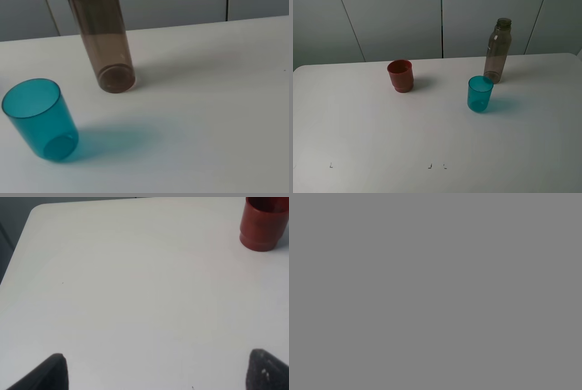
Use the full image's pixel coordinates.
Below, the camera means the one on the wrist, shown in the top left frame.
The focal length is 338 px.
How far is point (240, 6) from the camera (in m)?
0.737
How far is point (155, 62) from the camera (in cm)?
57.4
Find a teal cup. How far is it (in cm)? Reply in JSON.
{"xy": [40, 120], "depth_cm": 39.5}
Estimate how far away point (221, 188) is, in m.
0.418
